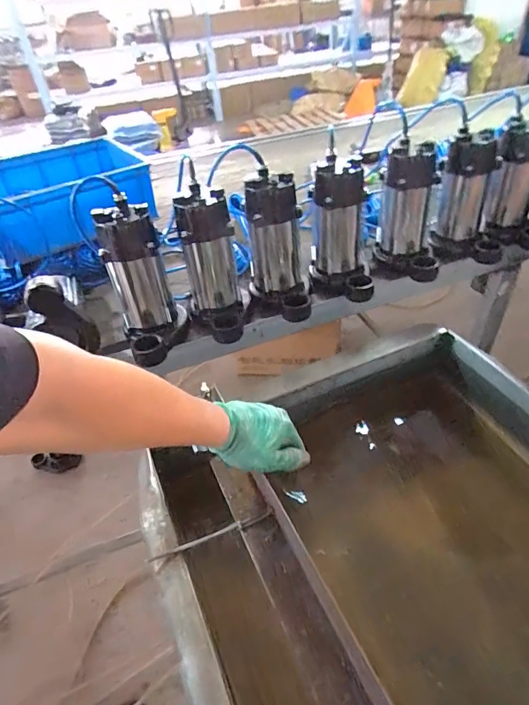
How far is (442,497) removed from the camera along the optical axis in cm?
70.7

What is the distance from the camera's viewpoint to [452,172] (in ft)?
2.821

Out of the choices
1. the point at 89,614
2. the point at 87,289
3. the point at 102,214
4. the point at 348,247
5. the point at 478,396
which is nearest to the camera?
the point at 102,214

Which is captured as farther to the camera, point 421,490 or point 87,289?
point 87,289

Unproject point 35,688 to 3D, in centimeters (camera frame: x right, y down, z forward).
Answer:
(-57.6, 84.6, 105.9)

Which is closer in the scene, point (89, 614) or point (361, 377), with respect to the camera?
point (361, 377)

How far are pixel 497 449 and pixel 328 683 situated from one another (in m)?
0.469

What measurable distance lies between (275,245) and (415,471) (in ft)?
1.555

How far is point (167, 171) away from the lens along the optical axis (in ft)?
4.985

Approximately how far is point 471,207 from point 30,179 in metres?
1.144

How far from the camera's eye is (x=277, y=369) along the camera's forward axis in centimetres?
182.1

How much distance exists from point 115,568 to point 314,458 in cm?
88.6

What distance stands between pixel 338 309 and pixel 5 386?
0.690 metres

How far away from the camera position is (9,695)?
104.4 centimetres

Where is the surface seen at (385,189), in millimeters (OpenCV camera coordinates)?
(246, -333, 858)

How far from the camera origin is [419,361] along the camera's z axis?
0.751m

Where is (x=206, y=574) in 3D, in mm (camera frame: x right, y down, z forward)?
(-78, 297, 562)

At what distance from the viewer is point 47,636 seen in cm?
115.6

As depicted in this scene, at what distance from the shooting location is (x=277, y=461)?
50.5 cm

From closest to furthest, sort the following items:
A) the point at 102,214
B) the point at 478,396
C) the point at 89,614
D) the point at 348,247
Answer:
1. the point at 102,214
2. the point at 478,396
3. the point at 348,247
4. the point at 89,614

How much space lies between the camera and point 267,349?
1.791 m

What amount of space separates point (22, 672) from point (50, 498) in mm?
539

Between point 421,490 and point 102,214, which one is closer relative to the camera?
point 102,214
